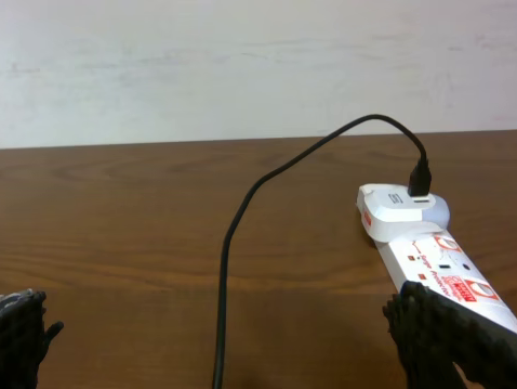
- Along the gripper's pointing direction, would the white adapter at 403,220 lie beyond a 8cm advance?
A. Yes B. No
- A.
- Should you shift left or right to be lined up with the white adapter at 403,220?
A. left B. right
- B.
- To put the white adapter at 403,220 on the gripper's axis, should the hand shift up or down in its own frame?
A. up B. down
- B.
